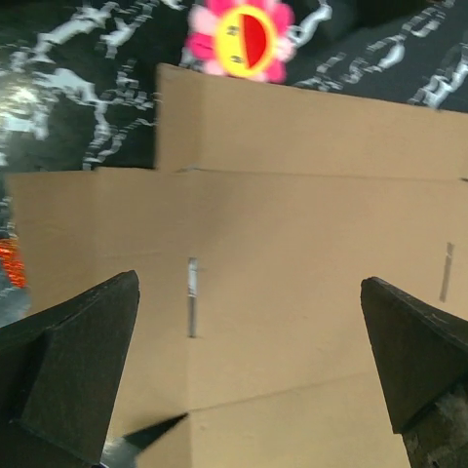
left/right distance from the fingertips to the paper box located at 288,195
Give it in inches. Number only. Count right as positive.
1.0

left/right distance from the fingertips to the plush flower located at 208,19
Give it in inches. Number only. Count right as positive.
-1.0

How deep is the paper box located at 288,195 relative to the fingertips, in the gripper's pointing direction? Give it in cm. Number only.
12.4

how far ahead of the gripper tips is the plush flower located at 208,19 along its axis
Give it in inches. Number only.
6.1

